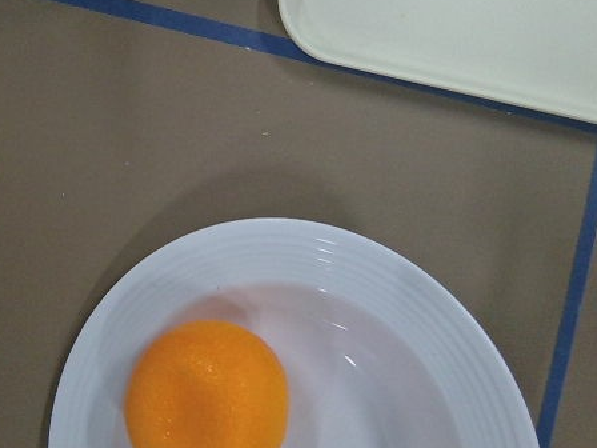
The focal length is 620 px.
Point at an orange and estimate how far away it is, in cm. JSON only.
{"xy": [207, 400], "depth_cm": 29.0}
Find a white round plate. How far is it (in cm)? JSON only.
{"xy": [405, 395], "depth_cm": 32.8}
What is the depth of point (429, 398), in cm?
32.9
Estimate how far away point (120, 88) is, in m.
0.321
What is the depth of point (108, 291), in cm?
32.3
